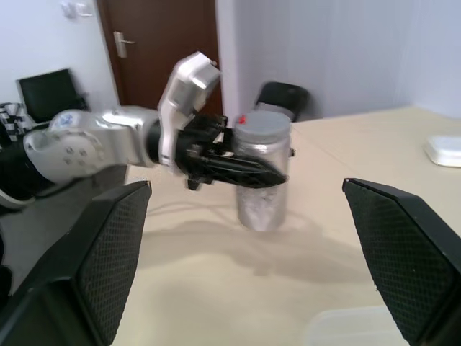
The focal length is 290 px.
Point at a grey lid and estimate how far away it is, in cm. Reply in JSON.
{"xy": [263, 126], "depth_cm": 26.1}
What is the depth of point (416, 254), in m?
0.07
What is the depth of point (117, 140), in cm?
28.1
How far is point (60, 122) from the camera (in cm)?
27.8
